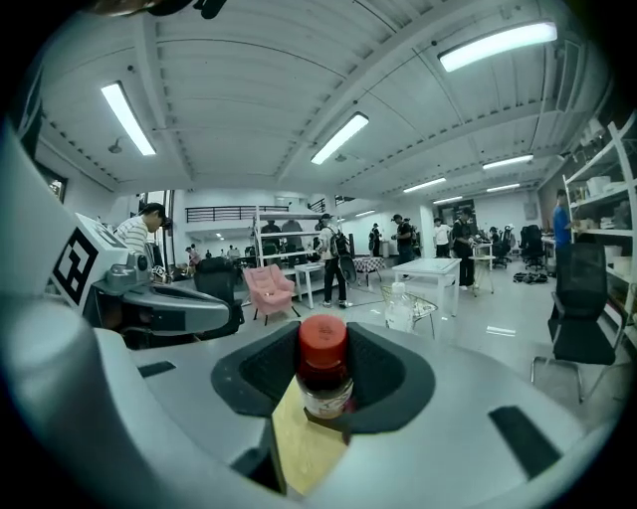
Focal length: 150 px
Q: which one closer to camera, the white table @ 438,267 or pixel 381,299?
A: the white table @ 438,267
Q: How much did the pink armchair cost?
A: I can't tell from the photo.
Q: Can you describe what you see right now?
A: My gripper is around a red-capped bottle in a large, bright room with people, tables, chairs and shelves.
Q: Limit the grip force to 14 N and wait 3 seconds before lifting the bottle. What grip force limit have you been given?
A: 14 N.
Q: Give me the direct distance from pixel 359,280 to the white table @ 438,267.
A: ~8.8 feet
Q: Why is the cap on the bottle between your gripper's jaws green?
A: It isn't green; the cap is red.
